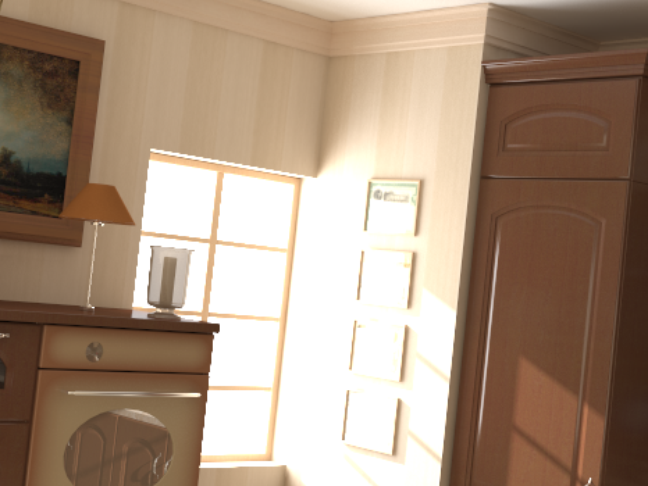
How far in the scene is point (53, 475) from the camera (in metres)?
3.49

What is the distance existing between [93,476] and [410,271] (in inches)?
52.6

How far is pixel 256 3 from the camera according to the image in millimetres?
4456

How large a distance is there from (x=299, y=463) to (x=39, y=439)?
4.64 feet

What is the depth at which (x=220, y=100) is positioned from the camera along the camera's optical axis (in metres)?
4.42

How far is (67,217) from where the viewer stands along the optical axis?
3.70 m

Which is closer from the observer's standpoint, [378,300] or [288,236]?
[378,300]

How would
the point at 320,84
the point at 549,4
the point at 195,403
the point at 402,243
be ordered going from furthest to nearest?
the point at 320,84 → the point at 402,243 → the point at 549,4 → the point at 195,403

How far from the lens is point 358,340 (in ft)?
14.7

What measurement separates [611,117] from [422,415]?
120 cm

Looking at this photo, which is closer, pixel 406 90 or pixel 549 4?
pixel 549 4

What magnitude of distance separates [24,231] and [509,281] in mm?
1565

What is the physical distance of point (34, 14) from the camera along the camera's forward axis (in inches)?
154

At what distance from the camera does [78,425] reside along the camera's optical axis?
139 inches

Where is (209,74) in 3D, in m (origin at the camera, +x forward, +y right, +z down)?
(4.38, -0.41, -0.60)

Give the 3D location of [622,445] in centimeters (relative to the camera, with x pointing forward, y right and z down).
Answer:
(376, 91, 62)

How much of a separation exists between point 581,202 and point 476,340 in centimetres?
61

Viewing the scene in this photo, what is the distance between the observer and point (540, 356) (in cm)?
392

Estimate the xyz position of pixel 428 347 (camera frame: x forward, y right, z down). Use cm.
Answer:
(422, 36, 36)

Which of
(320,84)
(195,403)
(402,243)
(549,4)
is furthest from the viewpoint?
(320,84)

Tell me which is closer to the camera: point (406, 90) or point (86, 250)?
point (86, 250)

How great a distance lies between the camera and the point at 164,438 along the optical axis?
147 inches

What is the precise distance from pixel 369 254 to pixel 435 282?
35 centimetres
